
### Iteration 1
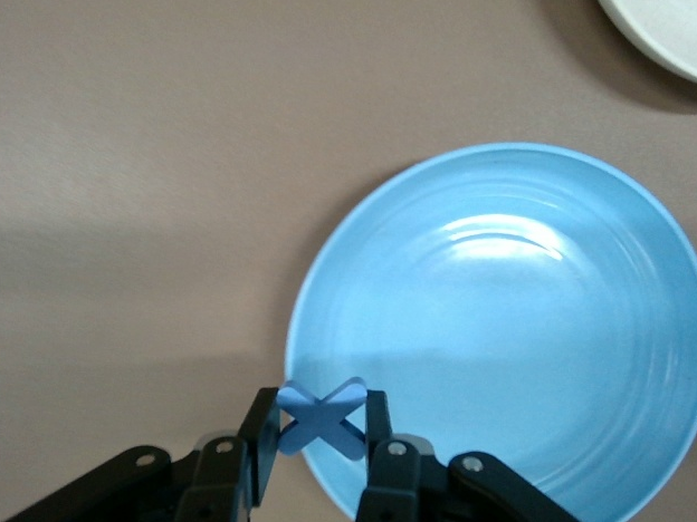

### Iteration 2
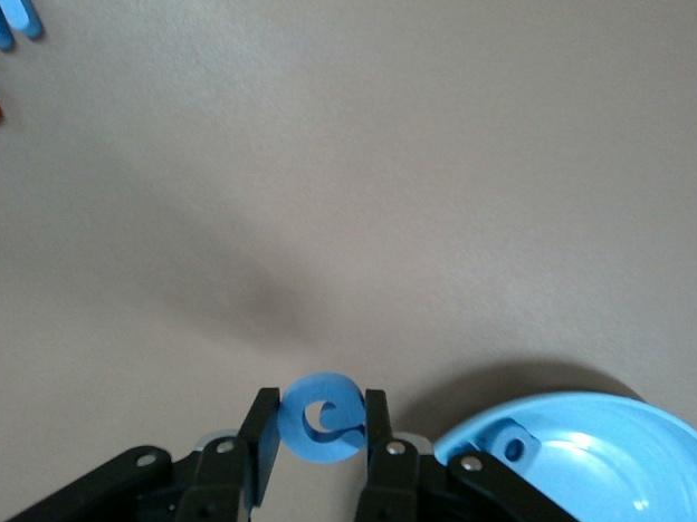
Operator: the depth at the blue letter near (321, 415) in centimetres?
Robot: About 14.5 cm.
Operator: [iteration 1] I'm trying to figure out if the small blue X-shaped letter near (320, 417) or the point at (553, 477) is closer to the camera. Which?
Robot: The small blue X-shaped letter near (320, 417).
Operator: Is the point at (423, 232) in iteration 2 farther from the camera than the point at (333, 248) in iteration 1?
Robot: Yes.
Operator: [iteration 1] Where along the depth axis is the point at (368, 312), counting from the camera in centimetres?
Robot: About 20.3 cm.
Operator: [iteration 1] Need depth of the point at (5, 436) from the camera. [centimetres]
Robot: About 20.7 cm.
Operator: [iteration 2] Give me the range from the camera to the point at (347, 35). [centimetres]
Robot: About 19.8 cm.
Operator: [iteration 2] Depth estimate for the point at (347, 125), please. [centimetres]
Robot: About 20.4 cm.
